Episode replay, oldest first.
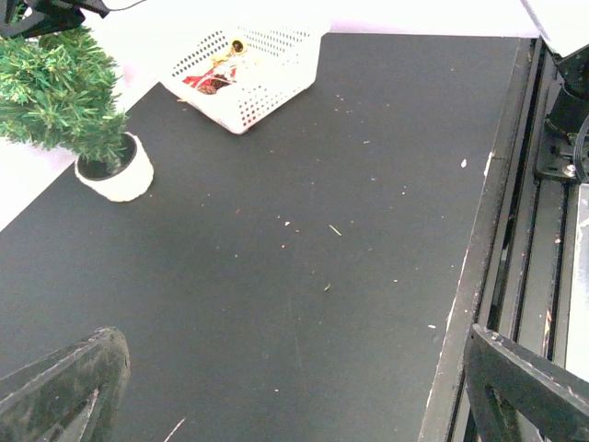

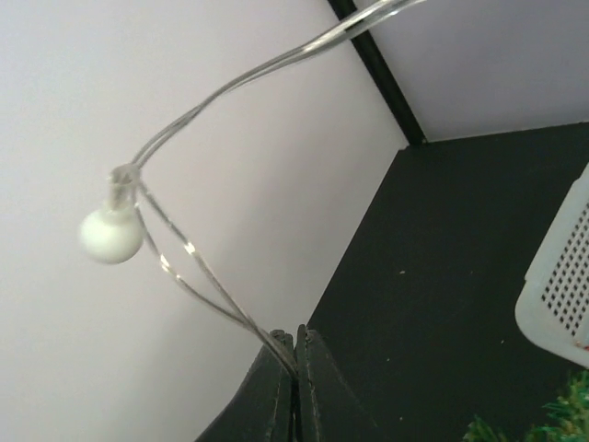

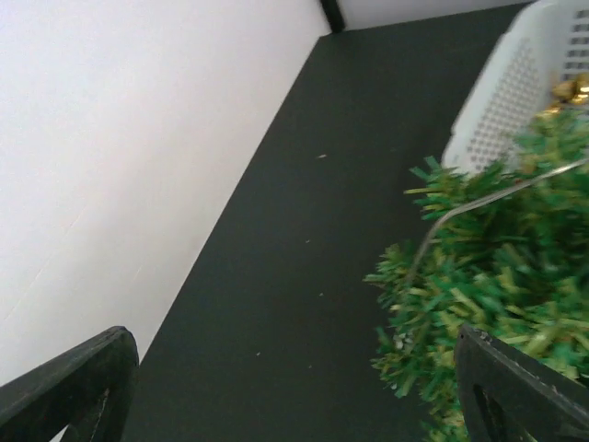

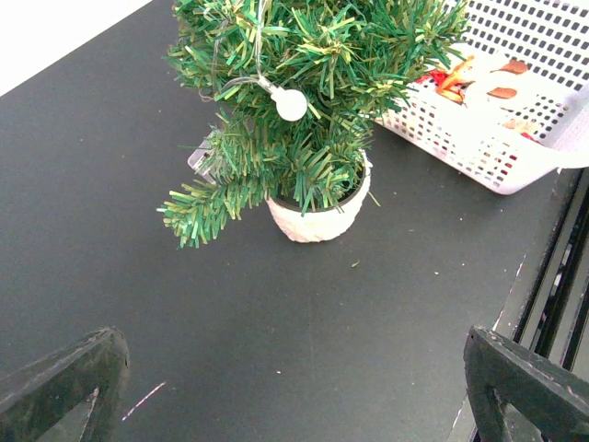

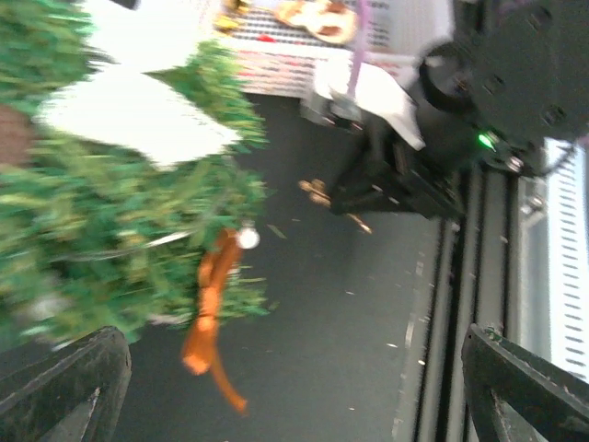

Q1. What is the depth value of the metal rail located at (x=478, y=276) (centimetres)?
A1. Roughly 37.4 cm from the viewpoint.

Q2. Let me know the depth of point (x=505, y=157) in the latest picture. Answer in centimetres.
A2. I'd estimate 43.1 cm.

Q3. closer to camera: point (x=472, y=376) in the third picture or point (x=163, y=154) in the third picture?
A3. Going with point (x=472, y=376) in the third picture.

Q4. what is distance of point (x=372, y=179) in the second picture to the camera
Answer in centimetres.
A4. Estimated at 77.9 cm.

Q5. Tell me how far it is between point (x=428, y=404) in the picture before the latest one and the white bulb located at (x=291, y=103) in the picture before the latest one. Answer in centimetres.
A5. It comes to 25.4 cm.

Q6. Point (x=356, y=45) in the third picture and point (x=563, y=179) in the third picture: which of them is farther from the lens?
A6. Point (x=356, y=45) in the third picture is the farther one.

